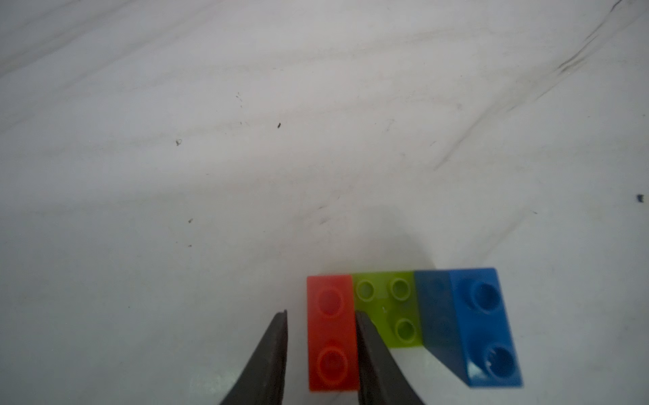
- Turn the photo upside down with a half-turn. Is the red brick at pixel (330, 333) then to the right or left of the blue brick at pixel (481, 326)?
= right
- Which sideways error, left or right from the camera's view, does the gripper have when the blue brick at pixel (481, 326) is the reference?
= left
